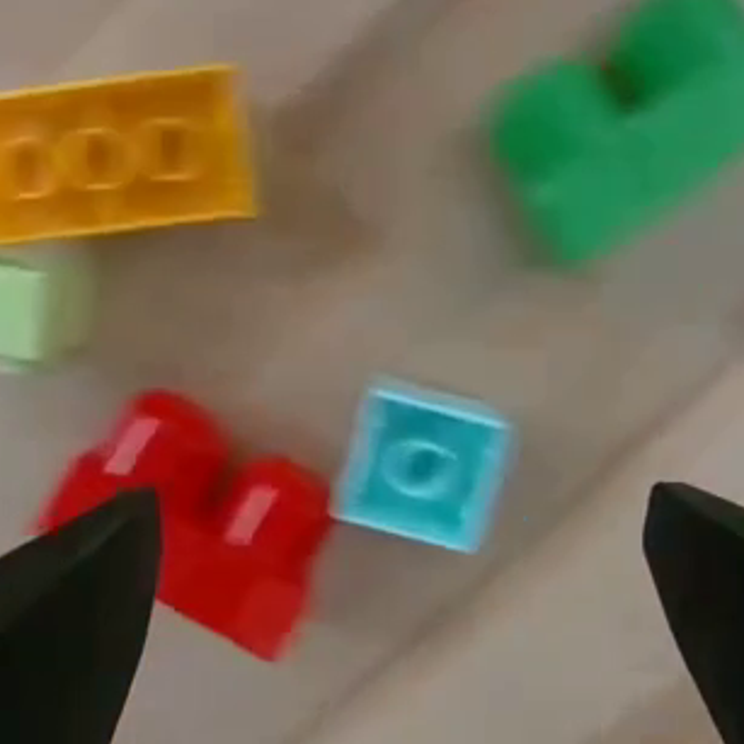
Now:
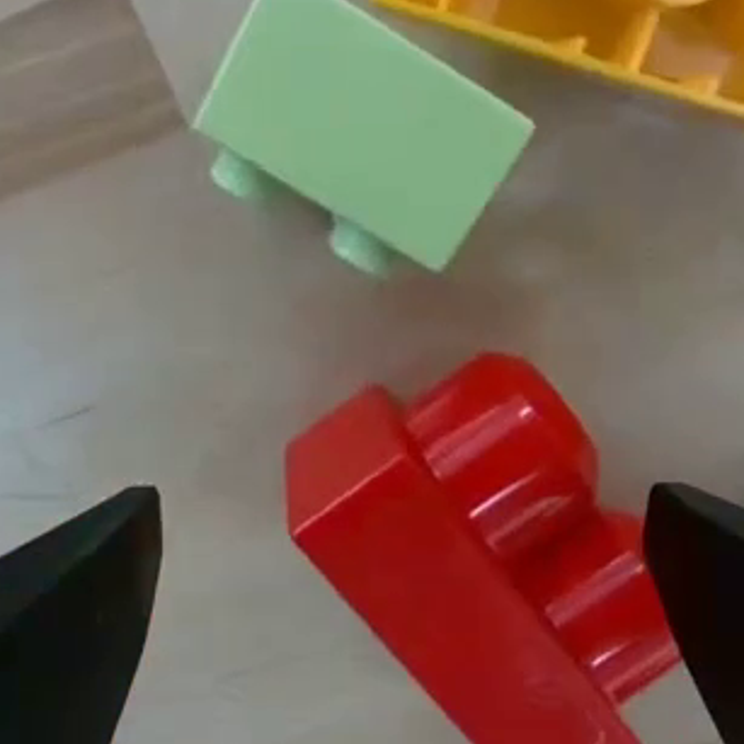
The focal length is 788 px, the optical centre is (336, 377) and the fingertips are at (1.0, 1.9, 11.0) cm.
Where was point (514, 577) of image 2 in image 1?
[195, 523]
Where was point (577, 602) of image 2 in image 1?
[242, 526]
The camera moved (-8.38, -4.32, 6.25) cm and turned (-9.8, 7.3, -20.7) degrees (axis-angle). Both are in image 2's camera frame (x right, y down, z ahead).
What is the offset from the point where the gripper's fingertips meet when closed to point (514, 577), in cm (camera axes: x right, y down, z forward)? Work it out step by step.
Same point in image 1: (195, 523)
Lens distortion: small
With the camera's turn undone = (195, 523) rotated by (9.8, -7.3, 20.7) degrees = (73, 313)
Disparity in x = 73 − 514 = -441 px
Pixels from centre = 73 − 336 = -263 px
Depth = (focal length × move right − pixels from centre × move ahead) / disparity = (788 × (-8.38) − (-263) × 6.25) / (-441) = (-6603.44 − (-1643.75)) / (-441) = -4959.69 / (-441) = 11.2 cm
Right of the camera = (x − centre x) × depth / focal length = (514 − 336) × 11.2 / 788 = 2.5 cm
Down from the camera = (y − centre y) × depth / focal length = (577 − 377) × 11.2 / 788 = 2.8 cm
Offset = (right, down, depth) − fingertips = (2.5, 2.8, 11.2) − (1.0, 1.9, 11.0) = (1.5, 0.9, 0.2) cm
Between the fingers? yes
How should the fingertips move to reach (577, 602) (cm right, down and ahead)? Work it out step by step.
Same point in image 1: (242, 526)
Lens distortion: small
With the camera's turn undone = (242, 526) rotated by (9.8, -7.3, 20.7) degrees = (118, 333)
Disparity in x = 118 − 577 = -459 px
Pixels from centre = 118 − 336 = -218 px
Depth = (focal length × move right − pixels from centre × move ahead) / disparity = (788 × (-8.38) − (-218) × 6.25) / (-459) = (-6603.44 − (-1362.5)) / (-459) = -5240.94 / (-459) = 11.4 cm
Right of the camera = (x − centre x) × depth / focal length = (577 − 336) × 11.4 / 788 = 3.5 cm
Down from the camera = (y − centre y) × depth / focal length = (602 − 377) × 11.4 / 788 = 3.3 cm
Offset = (right, down, depth) − fingertips = (3.5, 3.3, 11.4) − (1.0, 1.9, 11.0) = (2.5, 1.4, 0.4) cm
Between the fingers? maybe
